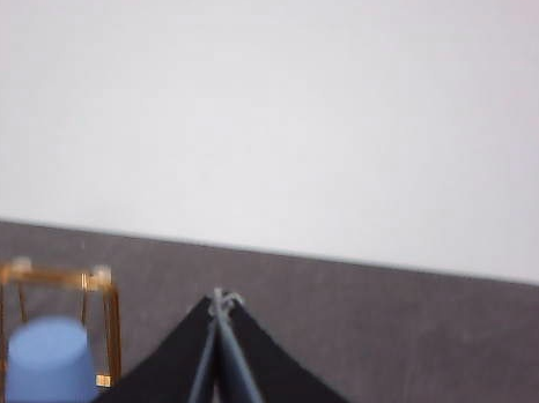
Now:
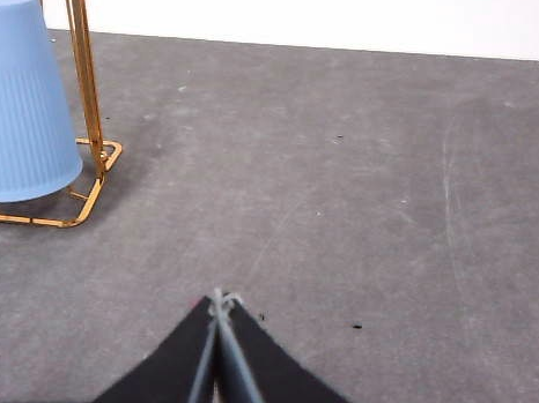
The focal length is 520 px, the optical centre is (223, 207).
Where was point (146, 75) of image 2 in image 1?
[158, 289]
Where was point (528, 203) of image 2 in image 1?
out of view
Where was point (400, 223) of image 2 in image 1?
out of view
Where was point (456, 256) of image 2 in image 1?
out of view
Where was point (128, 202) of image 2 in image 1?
out of view
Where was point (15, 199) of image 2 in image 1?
out of view
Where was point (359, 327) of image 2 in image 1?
out of view
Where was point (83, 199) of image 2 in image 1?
out of view
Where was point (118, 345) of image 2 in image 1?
out of view
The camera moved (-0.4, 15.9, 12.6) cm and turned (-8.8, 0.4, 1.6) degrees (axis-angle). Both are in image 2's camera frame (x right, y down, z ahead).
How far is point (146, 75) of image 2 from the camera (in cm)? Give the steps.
In image 1: (158, 289)
Lens distortion: small
With the camera's turn undone = (158, 289) rotated by (8.8, -0.4, -1.6) degrees = (156, 210)
Disparity in y = 210 − 75 = 135 px
Pixels from centre = 210 − 207 = 3 px
Depth = (focal length × move down − pixels from centre × move ahead) ÷ disparity = (520 × 15.9 − 3 × 12.6) ÷ 135 = (8268 − 37.8) ÷ 135 = 8230.2 ÷ 135 = 61.0 cm
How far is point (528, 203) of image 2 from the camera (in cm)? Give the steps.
In image 1: out of view, so can't triangulate
Estimated depth ≈ 40.1 cm
